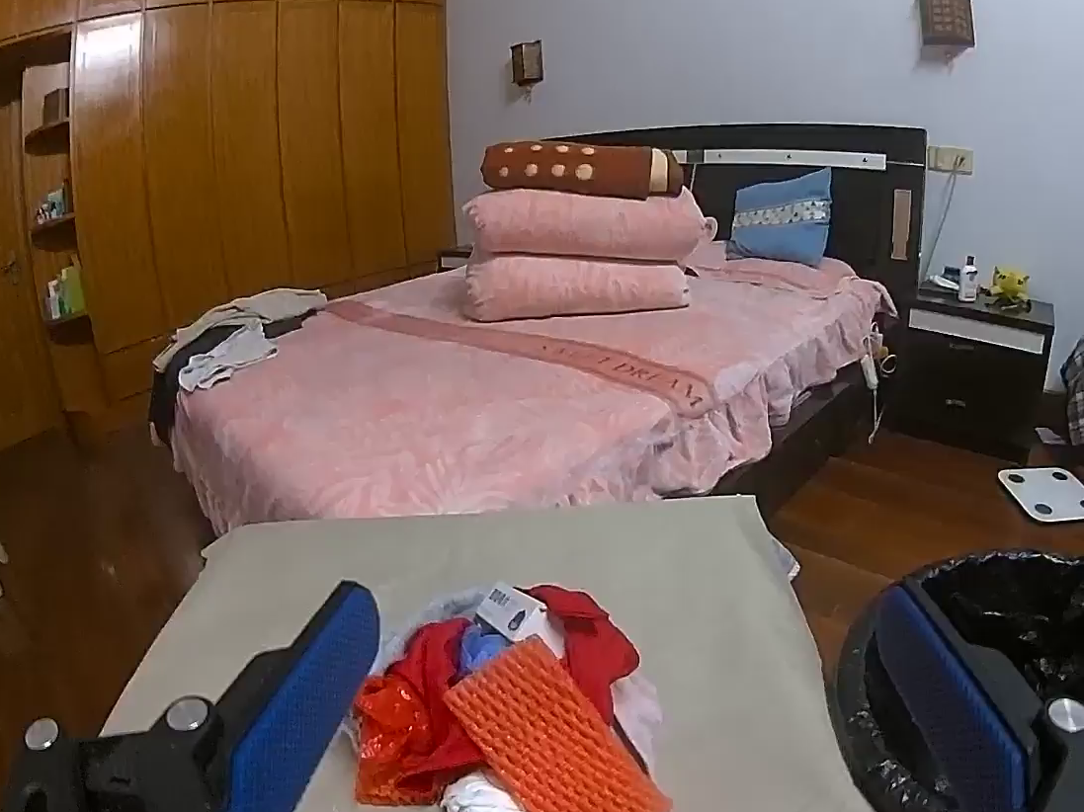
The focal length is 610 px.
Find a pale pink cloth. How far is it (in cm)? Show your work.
Location: (518, 221)
Opposite edges: (470, 225), (702, 226)
Size in the image = √((702 − 470)² + (226 − 225)²) = 232 px
Physical size ≈ 61.0 cm
Depth = focal length × physical size ÷ size in the image = 610 × 61.0 ÷ 232 = 160.4 cm
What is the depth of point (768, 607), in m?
0.48
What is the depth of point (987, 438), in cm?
173.6
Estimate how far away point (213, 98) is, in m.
2.23
